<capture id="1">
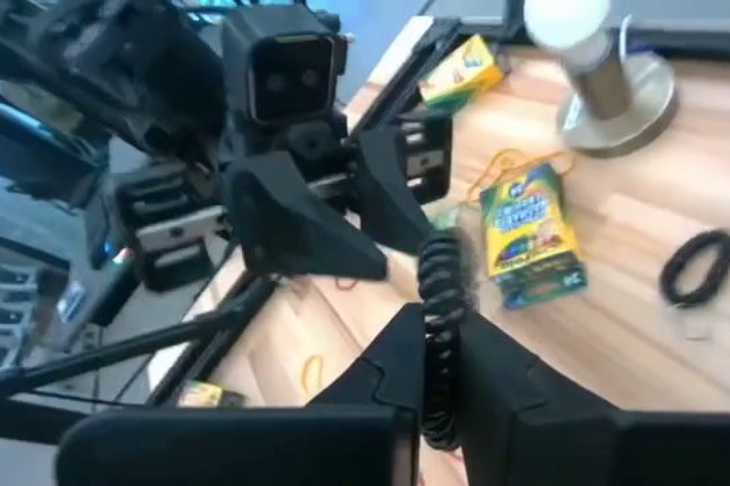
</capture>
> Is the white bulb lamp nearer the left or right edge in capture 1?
right
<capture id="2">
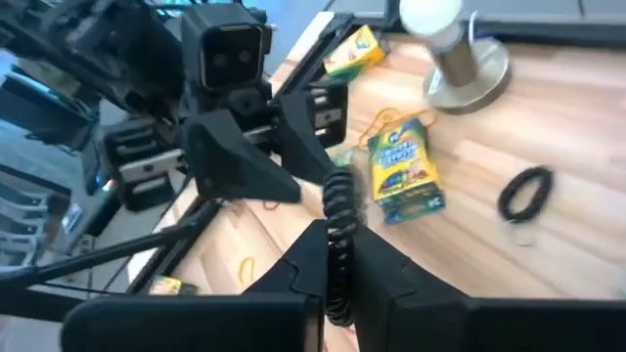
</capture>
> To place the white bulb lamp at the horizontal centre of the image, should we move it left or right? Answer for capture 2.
left
